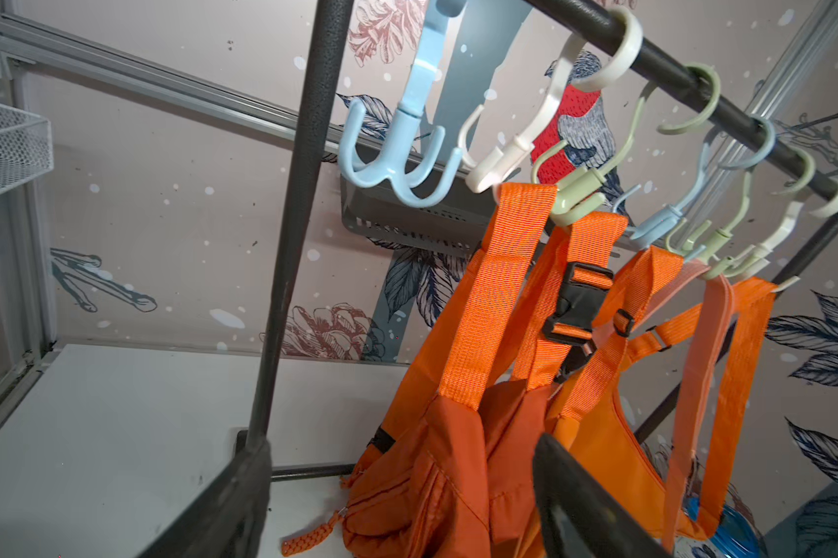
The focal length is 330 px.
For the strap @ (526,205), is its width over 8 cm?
no
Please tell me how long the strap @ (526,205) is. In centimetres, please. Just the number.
17.8
